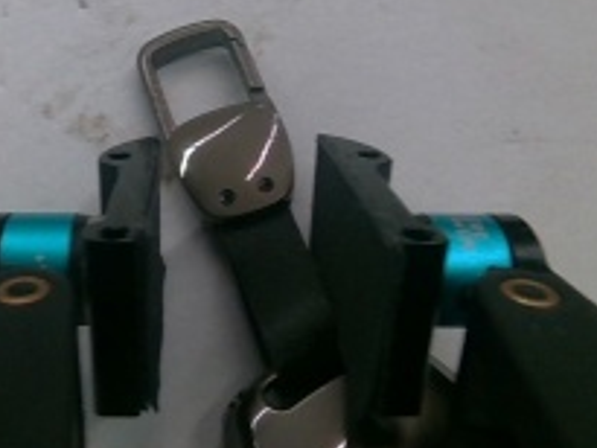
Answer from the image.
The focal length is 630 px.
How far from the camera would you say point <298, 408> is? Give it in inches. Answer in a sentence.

Point <298, 408> appears at a camera distance of 3 inches.

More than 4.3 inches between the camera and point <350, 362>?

No.

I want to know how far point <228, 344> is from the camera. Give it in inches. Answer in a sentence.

By my estimate, point <228, 344> is 4 inches from the camera.

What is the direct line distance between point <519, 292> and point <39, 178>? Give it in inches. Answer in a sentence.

Point <519, 292> and point <39, 178> sit about 3 inches from each other.

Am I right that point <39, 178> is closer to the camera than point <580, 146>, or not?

Yes.

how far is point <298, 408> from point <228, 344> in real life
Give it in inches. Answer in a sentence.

Measured point to point, point <228, 344> and point <298, 408> are 1 inch apart.

